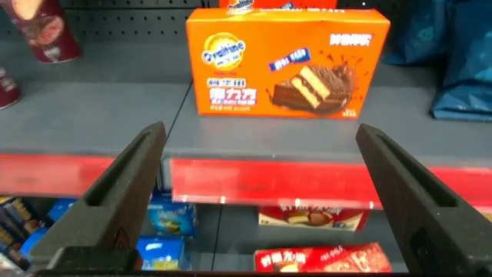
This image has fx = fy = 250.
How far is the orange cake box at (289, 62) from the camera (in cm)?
23.6
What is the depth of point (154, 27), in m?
0.458
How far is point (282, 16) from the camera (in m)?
0.223
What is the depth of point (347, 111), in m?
0.268
